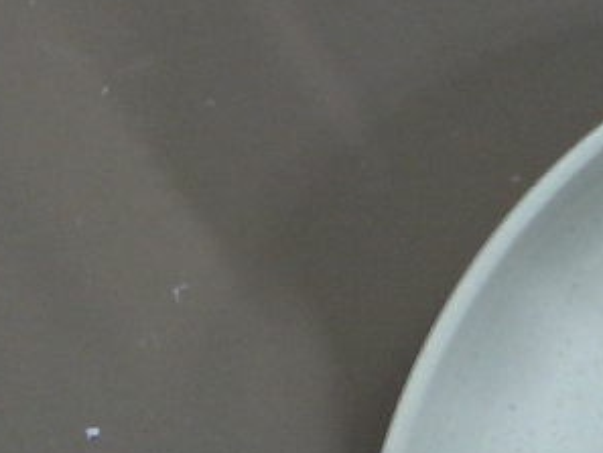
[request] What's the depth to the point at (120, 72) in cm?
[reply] 16.2
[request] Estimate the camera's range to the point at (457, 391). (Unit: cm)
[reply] 17.0
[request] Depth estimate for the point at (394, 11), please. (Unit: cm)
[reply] 16.7
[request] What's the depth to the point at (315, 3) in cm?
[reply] 16.5
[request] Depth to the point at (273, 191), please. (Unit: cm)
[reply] 16.9
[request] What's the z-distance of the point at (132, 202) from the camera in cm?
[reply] 16.6
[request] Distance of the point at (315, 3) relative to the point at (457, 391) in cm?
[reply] 7.3
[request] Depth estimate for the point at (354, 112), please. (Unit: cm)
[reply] 16.9
